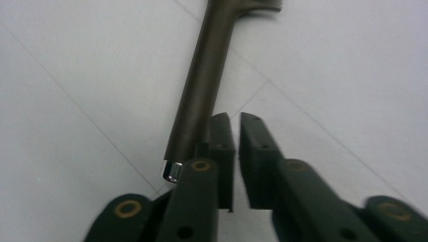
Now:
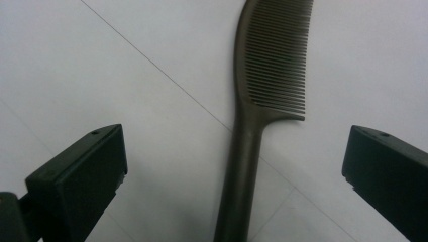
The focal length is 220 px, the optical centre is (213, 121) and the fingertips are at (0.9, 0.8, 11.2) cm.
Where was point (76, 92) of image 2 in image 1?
out of view
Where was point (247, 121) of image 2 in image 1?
[219, 11]
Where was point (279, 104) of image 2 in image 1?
out of view
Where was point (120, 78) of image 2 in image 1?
out of view
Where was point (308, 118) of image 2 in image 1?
[285, 13]
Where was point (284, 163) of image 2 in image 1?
[257, 56]
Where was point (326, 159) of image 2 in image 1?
[303, 54]
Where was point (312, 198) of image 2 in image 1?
[286, 91]
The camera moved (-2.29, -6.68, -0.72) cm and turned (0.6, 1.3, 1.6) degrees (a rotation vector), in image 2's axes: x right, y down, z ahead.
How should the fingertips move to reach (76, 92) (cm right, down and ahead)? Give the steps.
Same point in image 1: out of view, so can't triangulate
Depth: about 15.4 cm
Right of the camera = (x - centre x) * depth / focal length = (76 - 213) * 15.4 / 220 = -9.6 cm
Down from the camera = (y - centre y) * depth / focal length = (92 - 121) * 15.4 / 220 = -2.0 cm
From the fingertips = (right, down, depth) - fingertips = (-9.6, -2.0, 15.4) - (0.9, 0.8, 11.2) = (-10.5, -2.8, 4.2) cm
Between the fingers? no
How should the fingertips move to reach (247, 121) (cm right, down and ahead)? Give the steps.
Same point in image 1: (219, 11)
Lens distortion: small
Corrected for the turn = (219, 11) rotated by (-0.6, -1.3, -1.6) degrees = (211, 14)
Parallax in y = 14 - 121 = -107 px
Pixels from centre = 14 - 121 = -107 px
Depth = (focal length * move down - pixels from centre * move ahead) / parallax = (220 * (-6.68) - (-107) * (-0.72)) / (-107) = (-1469.6 - 77.04) / (-107) = -1546.64 / (-107) = 14.5 cm
Right of the camera = (x - centre x) * depth / focal length = (247 - 213) * 14.5 / 220 = 2.2 cm
Down from the camera = (y - centre y) * depth / focal length = (121 - 121) * 14.5 / 220 = 0.0 cm
From the fingertips = (right, down, depth) - fingertips = (2.2, 0.0, 14.5) - (0.9, 0.8, 11.2) = (1.3, -0.8, 3.3) cm
Between the fingers? no
